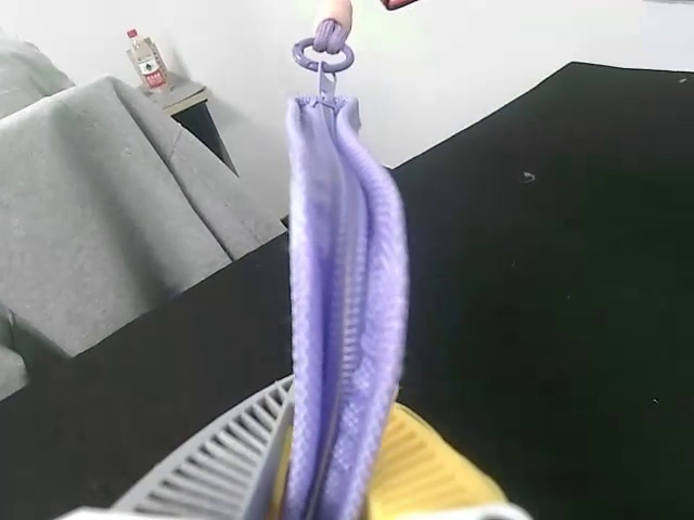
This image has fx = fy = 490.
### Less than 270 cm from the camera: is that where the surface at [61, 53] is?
Yes

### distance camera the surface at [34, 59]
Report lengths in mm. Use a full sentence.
The estimated depth of the surface at [34, 59] from the camera is 842 mm.

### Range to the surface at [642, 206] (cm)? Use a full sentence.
In camera coordinates, the surface at [642, 206] has a depth of 47.3 cm.

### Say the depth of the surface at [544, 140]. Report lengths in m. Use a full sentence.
The surface at [544, 140] sits 0.628 m from the camera.

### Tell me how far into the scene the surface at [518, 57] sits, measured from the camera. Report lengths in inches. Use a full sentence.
The surface at [518, 57] appears at a camera distance of 37.5 in.

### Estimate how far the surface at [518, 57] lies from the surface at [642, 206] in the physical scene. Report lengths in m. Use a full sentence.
The direct distance between the surface at [642, 206] and the surface at [518, 57] works out to 0.588 m.

